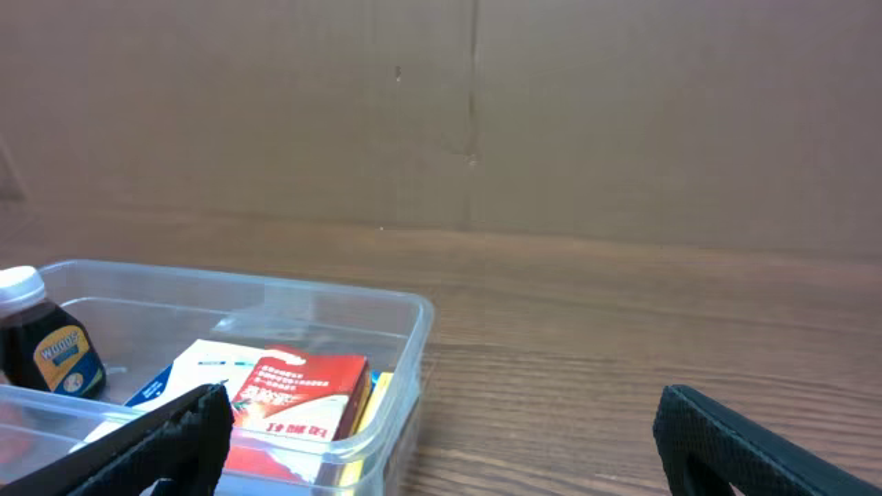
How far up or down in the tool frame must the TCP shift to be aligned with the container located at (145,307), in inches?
4.9 in down.
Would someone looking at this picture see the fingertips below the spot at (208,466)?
No.
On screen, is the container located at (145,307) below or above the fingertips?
Above.
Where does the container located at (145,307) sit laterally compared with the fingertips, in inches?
9.4 in to the left.
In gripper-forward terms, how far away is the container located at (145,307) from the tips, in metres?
0.234 m.
